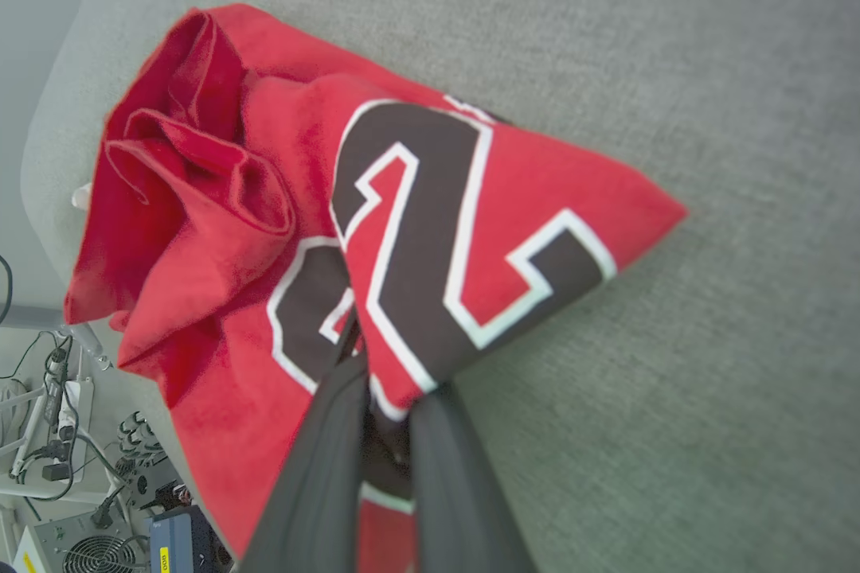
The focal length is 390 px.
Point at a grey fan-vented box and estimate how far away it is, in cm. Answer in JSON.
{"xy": [89, 550], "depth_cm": 70.0}
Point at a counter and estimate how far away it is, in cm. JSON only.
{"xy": [710, 358], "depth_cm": 8.9}
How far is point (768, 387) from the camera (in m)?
0.083
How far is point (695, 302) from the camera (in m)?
0.092
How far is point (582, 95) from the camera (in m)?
0.112
